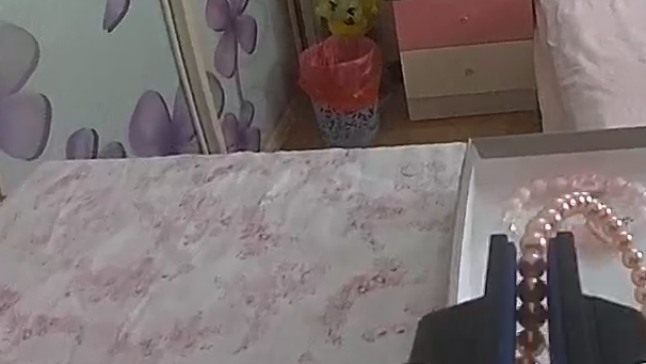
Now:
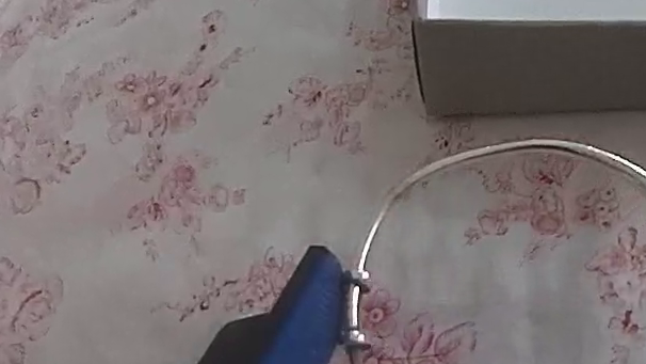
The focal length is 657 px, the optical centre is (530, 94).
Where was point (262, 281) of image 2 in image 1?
out of view
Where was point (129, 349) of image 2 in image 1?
out of view
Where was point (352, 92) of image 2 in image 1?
out of view
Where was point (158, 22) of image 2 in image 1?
[265, 357]
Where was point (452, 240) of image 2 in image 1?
out of view
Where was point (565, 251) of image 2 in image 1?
out of view
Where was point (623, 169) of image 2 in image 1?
out of view
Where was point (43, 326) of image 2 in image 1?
out of view
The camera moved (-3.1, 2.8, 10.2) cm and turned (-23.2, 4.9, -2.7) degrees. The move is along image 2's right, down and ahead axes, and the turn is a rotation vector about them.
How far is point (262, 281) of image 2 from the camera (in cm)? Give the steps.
Match in image 1: out of view, so can't triangulate
Estimated depth ≈ 14.4 cm
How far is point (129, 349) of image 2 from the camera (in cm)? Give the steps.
Match in image 1: out of view, so can't triangulate
Estimated depth ≈ 12.8 cm
